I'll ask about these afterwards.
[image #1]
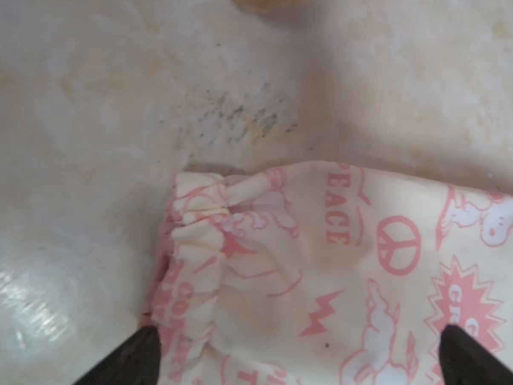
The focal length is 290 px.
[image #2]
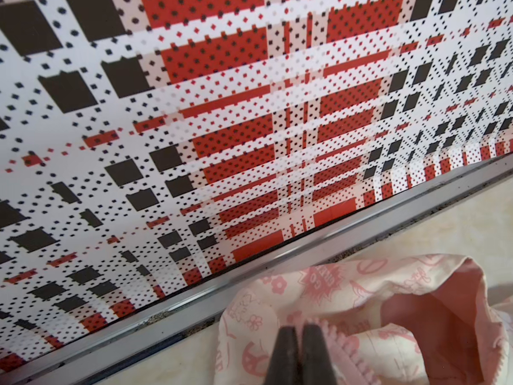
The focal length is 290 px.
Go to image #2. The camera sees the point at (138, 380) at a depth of 303 millimetres.
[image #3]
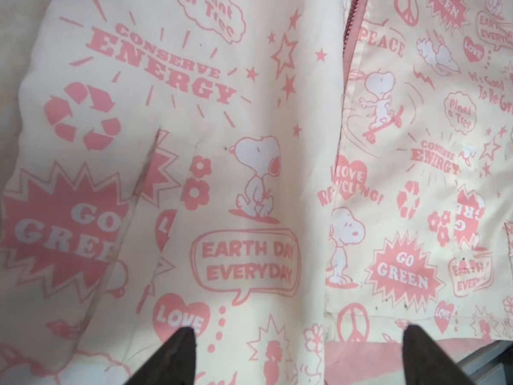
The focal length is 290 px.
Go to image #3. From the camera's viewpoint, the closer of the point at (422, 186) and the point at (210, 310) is the point at (210, 310).
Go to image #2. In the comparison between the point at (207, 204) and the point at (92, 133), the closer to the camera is the point at (92, 133).
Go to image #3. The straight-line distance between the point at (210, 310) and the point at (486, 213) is 268 millimetres.
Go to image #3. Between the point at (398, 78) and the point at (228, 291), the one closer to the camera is the point at (228, 291).
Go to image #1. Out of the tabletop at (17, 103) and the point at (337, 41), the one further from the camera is the point at (337, 41).
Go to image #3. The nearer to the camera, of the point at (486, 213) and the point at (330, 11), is the point at (330, 11).
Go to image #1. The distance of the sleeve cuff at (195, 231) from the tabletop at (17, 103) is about 85 millimetres.
